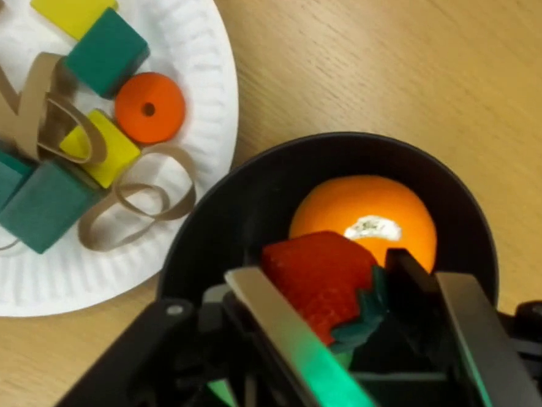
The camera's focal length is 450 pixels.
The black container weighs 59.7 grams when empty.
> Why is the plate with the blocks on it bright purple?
It's actually white.
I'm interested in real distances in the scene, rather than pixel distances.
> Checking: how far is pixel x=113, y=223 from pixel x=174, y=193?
distance from pixel x=113, y=223 to pixel x=174, y=193 is roughly 1.5 inches
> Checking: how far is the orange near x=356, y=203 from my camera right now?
Relative to the camera, the orange near x=356, y=203 sits at a depth of 8.6 inches.
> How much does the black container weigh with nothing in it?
59.7 grams
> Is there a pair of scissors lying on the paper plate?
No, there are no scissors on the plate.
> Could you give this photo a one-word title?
Gripping
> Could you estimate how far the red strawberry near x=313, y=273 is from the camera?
The red strawberry near x=313, y=273 is at a depth of 5.6 inches.
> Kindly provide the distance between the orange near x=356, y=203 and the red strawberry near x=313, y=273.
A string stretched from the orange near x=356, y=203 to the red strawberry near x=313, y=273 would measure 3.3 inches.
